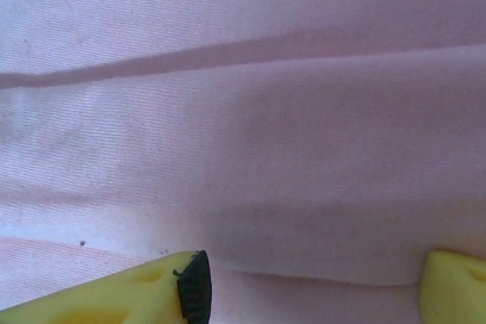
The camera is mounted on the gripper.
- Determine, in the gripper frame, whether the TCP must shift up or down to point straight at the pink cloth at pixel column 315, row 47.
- up
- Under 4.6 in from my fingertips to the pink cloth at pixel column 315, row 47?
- yes
